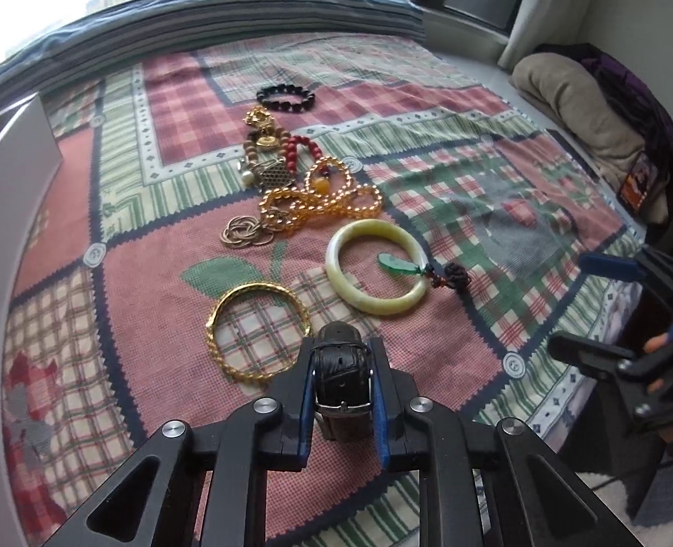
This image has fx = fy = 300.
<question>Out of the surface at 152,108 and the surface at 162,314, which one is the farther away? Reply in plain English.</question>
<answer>The surface at 152,108 is farther.</answer>
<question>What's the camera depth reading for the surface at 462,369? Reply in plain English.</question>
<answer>It's roughly 19.4 cm from the lens.</answer>
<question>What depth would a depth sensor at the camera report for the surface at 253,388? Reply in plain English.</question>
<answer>Depth: 16.8 cm.</answer>
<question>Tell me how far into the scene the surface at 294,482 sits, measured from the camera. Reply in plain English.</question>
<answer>Around 13.6 cm.</answer>
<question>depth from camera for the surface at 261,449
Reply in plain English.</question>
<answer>The depth is 6.2 cm.</answer>
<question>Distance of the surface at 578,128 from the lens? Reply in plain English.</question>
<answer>Looks like 52.7 cm.</answer>
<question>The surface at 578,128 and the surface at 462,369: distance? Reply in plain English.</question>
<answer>It's about 76.8 cm.</answer>
